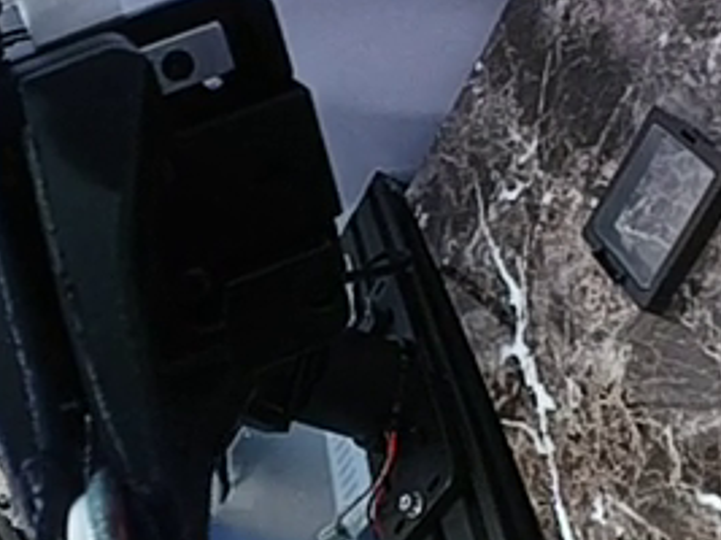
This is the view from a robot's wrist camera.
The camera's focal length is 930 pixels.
- Depth of the spot at pixel (573, 217) from the viewer? Answer in metres. A rough figure will do. Use a full sentence.
- The distance from the camera to the spot at pixel (573, 217) is 0.46 metres.
- What's the spatial distance between the spot at pixel (60, 260) and the spot at pixel (382, 39)? Answer in metres. A rough figure will do. Use a full sentence.
- The vector from the spot at pixel (60, 260) to the spot at pixel (382, 39) has a length of 0.53 metres.
- Quick one: depth of the spot at pixel (382, 39)? Answer in metres. A rough figure will do. Use a full sentence.
- The picture puts the spot at pixel (382, 39) at a depth of 0.61 metres.
- Is the spot at pixel (292, 44) or the spot at pixel (584, 233) the nearer one? Use a full sentence.
- Between the spot at pixel (292, 44) and the spot at pixel (584, 233), the one more in the foreground is the spot at pixel (584, 233).
